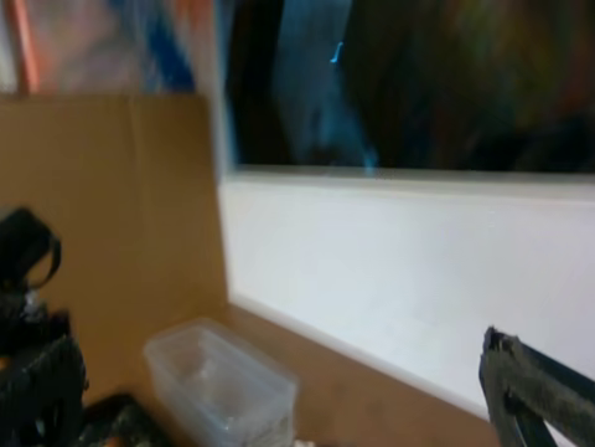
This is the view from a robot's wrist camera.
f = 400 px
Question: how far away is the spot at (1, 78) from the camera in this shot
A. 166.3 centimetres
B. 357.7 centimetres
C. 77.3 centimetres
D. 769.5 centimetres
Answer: C. 77.3 centimetres

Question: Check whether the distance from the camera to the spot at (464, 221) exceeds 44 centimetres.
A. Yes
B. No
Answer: A. Yes

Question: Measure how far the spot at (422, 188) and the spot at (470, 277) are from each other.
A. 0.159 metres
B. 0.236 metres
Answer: A. 0.159 metres

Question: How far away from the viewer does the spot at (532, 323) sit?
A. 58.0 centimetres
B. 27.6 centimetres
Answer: A. 58.0 centimetres

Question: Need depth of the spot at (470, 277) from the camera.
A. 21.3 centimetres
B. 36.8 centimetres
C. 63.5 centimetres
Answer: C. 63.5 centimetres

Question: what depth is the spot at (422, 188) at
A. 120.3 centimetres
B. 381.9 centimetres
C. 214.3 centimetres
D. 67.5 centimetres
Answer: D. 67.5 centimetres

